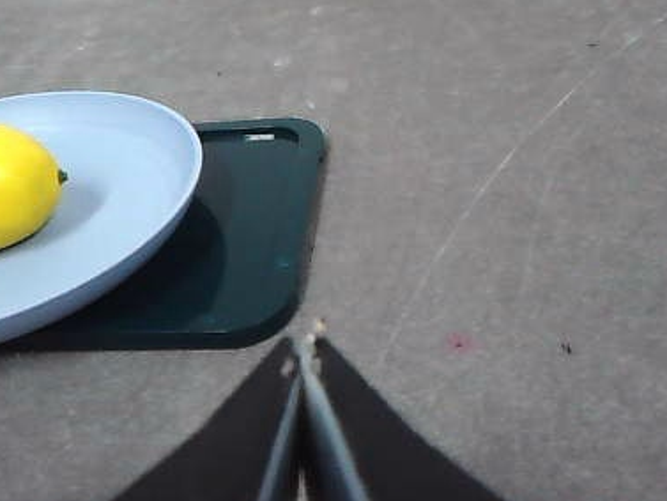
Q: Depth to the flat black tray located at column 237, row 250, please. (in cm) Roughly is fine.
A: around 34 cm
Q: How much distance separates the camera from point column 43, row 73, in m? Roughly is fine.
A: around 0.52 m
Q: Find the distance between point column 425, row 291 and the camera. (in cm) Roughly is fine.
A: around 32 cm
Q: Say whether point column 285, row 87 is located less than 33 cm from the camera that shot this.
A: no
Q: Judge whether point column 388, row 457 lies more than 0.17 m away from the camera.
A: no
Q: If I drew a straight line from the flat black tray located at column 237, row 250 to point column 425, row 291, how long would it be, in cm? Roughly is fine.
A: around 8 cm
